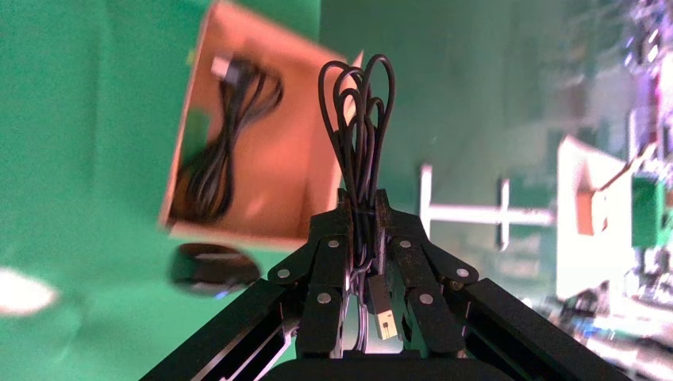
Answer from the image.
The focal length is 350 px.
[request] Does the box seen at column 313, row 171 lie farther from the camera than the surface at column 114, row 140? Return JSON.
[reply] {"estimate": true}
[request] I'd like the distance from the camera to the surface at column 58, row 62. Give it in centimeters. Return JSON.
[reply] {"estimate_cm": 30.8}
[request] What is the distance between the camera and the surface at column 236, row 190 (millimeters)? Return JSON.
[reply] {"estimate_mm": 413}
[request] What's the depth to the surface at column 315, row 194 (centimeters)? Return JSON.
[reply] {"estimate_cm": 46.7}
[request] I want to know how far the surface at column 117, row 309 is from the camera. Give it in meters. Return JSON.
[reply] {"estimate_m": 0.335}
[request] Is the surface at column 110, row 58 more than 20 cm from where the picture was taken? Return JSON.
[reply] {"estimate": true}
